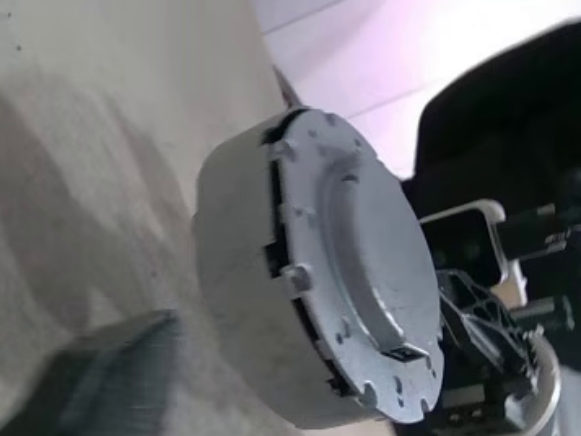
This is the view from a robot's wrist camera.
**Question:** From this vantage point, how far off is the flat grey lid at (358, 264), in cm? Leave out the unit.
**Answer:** 15.0

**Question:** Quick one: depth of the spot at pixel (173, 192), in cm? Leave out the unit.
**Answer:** 31.5

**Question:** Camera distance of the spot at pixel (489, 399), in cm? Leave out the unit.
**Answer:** 27.3

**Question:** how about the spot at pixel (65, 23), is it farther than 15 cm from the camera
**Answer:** Yes

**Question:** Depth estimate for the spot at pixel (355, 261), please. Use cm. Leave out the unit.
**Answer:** 15.0

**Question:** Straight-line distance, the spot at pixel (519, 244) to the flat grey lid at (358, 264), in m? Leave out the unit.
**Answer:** 0.179

